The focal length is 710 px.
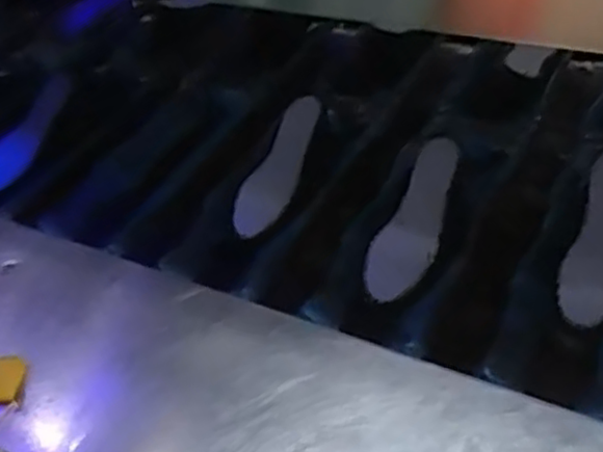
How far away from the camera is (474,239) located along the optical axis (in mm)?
816

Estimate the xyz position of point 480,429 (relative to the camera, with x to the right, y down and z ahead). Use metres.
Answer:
(0.149, 0.169, 0.596)

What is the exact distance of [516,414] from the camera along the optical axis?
0.606 metres

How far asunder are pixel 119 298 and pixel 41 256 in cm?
12.6

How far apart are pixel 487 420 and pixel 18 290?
0.501m

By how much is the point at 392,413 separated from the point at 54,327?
13.92 inches

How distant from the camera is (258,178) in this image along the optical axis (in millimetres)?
899

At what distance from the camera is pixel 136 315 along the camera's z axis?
0.730m

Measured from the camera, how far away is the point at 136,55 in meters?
1.215

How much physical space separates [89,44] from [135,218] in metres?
0.503

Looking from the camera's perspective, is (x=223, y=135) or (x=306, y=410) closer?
(x=306, y=410)

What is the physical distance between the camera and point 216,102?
43.58 inches

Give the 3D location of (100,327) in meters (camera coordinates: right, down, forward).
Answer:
(-0.205, 0.104, 0.721)

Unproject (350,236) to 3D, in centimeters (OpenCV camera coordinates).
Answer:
(5.6, 1.2, 81.1)

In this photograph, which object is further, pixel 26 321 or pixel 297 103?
pixel 297 103

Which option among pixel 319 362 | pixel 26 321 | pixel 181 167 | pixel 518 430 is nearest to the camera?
pixel 518 430

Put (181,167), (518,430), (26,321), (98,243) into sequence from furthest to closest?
(181,167), (98,243), (26,321), (518,430)

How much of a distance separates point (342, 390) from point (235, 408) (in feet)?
0.319

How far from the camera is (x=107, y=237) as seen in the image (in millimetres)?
883

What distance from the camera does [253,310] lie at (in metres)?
0.722

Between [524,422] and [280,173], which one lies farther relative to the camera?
[280,173]

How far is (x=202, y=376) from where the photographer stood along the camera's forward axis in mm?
660

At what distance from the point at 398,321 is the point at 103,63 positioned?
28.73 inches
